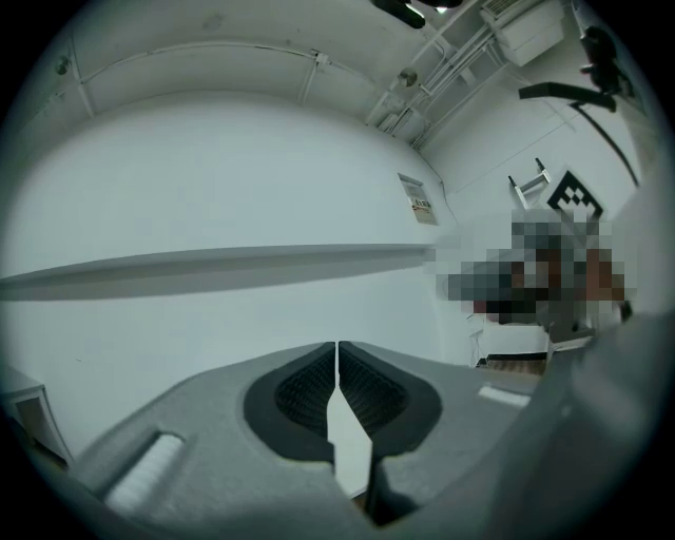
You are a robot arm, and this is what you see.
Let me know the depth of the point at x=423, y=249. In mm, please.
The camera is separated from the point at x=423, y=249 by 1269 mm.

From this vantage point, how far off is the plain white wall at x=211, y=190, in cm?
The camera sees the plain white wall at x=211, y=190 at a depth of 57.1 cm.

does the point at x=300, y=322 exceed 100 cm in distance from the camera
No.

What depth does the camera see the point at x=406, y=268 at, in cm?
The estimated depth of the point at x=406, y=268 from the camera is 117.9 cm.

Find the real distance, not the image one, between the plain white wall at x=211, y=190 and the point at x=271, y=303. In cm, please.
Measured point to point, the plain white wall at x=211, y=190 and the point at x=271, y=303 are 60.3 cm apart.

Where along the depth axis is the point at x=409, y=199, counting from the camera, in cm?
In this image, the depth of the point at x=409, y=199 is roughly 126.4 cm.

